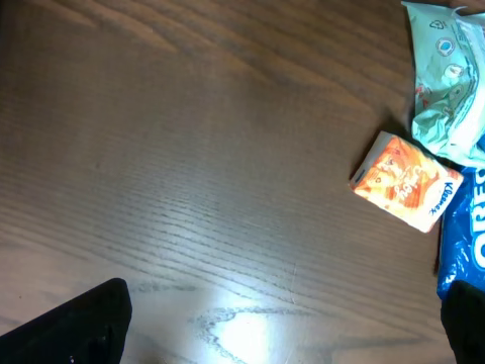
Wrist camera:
Can you tell me how I should move the hand, sideways, vertically and forward or back, to get to the pale teal foil packet at pixel (456,39)? Use centimeters. A rough figure will do. Spell it out.
=> Right by twelve centimetres, up by six centimetres, forward by eighteen centimetres.
Is the blue pack at pixel (478,221) left or right of the gripper, and by how much? Use centimeters. A rough figure will do. Spell it out.
=> Right by sixteen centimetres.
Are the gripper and the orange packet at pixel (401,180) aligned to within 4.6 centimetres?
=> No.
Determine if the end effector, advanced 10 centimetres along its pointing direction, would still be short of the orange packet at pixel (401,180).
=> Yes.
